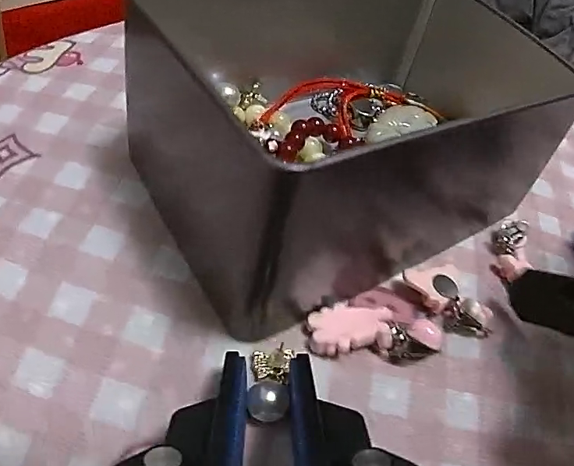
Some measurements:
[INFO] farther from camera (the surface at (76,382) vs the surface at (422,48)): The surface at (422,48)
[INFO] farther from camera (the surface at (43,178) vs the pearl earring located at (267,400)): The surface at (43,178)
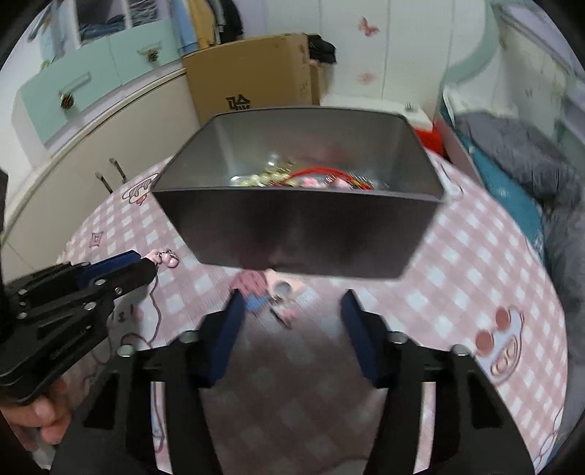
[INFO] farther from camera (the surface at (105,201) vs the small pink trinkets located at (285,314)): The surface at (105,201)
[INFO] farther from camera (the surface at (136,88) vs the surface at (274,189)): The surface at (136,88)
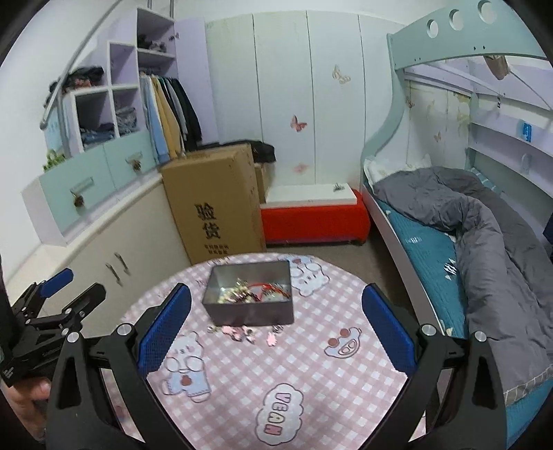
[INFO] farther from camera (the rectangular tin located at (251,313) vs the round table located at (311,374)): The rectangular tin
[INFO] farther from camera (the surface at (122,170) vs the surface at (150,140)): The surface at (150,140)
